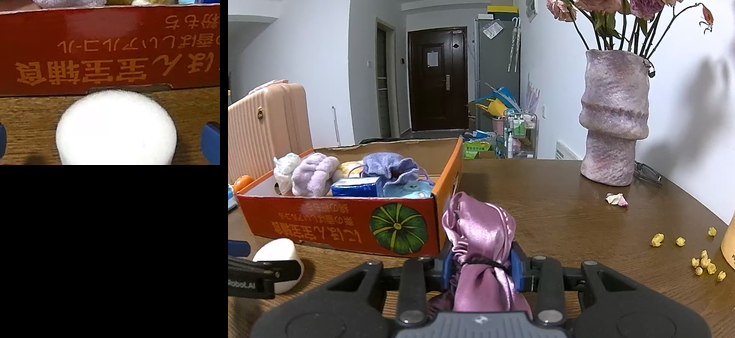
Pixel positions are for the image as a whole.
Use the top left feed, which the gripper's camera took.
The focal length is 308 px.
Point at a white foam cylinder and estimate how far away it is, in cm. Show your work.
Location: (116, 146)
Edge pixels: (57, 149), (175, 149)
Size in the image = 175 - 57 = 118 px
Real size ≈ 5.7 cm
Distance from the camera = focal length × real size / size in the image = 308 × 5.7 / 118 = 14.9 cm
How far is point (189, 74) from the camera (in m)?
0.206
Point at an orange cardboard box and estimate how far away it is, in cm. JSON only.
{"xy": [107, 54], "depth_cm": 19.1}
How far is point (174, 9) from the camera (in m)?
0.172
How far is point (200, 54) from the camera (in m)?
0.195
